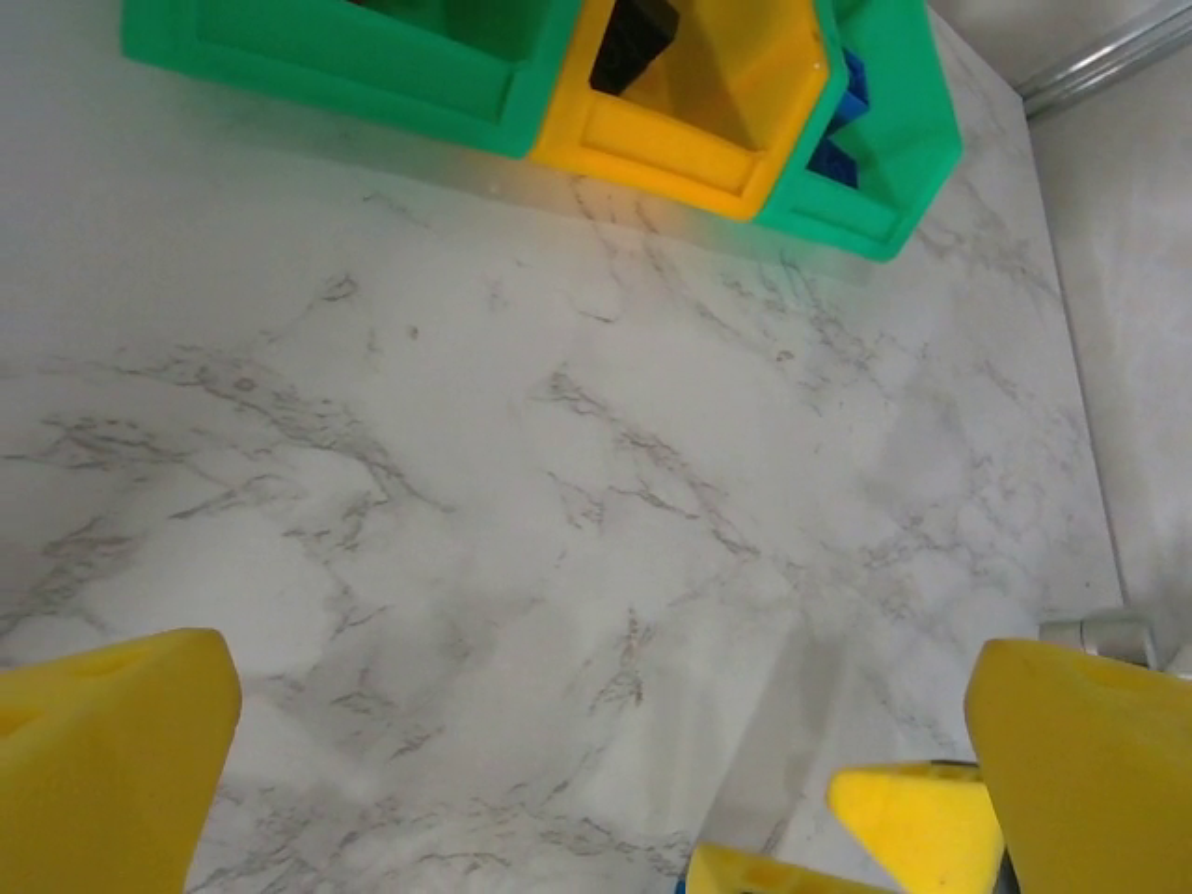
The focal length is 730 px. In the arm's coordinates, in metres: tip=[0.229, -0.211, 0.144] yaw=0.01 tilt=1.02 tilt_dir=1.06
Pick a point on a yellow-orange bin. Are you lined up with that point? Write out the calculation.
Yellow-orange bin: at (721, 138)
Where the gripper would land if lowered straight down: (284, 670)
Gap right in the image ≈ 0.124 m
Gap up in the image ≈ 0.207 m
Image right, in the arm's axes = (cos(yaw), sin(yaw)) = (cos(0.01), sin(0.01)) = (1.000, 0.010)
Image up, in the arm's axes = (-sin(yaw), cos(yaw)) = (-0.010, 1.000)
Move = gap right · image right + gap up · image up = 0.124 · (1.000, 0.010) + 0.207 · (-0.010, 1.000) = (0.122, 0.208) m
New position = tip + move = (0.229, -0.211) + (0.122, 0.208) = (0.351, -0.003) m
Length of the move = √(0.122² + 0.208²) = 0.241 m
Lined up (within 0.02 m)? 0.241 ≥ 0.02, so no
